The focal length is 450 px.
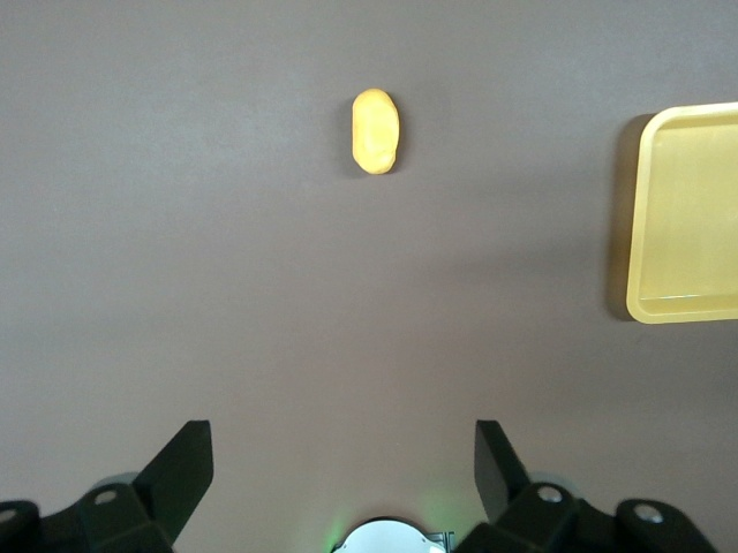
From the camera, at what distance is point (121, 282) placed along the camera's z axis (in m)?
0.598

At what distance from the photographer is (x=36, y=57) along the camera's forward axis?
0.523 meters

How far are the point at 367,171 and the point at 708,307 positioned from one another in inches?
18.30

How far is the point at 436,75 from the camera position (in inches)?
20.28

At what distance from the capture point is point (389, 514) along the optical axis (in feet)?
2.250

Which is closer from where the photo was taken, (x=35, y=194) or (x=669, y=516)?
(x=669, y=516)

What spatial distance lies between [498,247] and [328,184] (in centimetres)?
22.8

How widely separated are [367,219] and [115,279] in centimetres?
34.8

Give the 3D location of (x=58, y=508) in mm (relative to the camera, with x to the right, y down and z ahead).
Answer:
(-502, 364, 709)

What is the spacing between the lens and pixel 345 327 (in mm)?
603

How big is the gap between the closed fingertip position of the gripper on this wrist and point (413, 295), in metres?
0.430

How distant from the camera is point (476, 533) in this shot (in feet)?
0.279

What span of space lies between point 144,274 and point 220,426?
0.245m

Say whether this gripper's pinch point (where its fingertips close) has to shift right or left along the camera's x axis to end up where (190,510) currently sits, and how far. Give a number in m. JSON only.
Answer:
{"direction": "left", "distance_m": 0.044}

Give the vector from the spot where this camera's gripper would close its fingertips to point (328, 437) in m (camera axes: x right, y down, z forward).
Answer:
(-0.055, 0.166, 0.487)

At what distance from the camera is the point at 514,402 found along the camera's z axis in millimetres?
624

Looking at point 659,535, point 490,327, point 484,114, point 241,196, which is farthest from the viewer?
point 490,327

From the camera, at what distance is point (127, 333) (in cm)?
61.9

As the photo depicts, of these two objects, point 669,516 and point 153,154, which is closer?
point 669,516

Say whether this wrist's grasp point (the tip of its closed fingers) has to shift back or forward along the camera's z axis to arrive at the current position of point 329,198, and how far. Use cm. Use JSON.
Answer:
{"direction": "forward", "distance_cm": 39.3}

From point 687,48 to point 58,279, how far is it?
82.8 centimetres

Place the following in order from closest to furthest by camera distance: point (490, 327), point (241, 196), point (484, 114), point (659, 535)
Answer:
point (659, 535) < point (484, 114) < point (241, 196) < point (490, 327)

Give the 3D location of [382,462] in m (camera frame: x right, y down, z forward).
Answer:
(0.014, 0.269, 0.660)

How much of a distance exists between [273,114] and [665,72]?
0.455 meters

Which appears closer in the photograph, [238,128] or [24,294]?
[238,128]

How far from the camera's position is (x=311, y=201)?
0.559 meters

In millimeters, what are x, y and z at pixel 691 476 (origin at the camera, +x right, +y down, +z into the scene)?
(462, 283, 642)
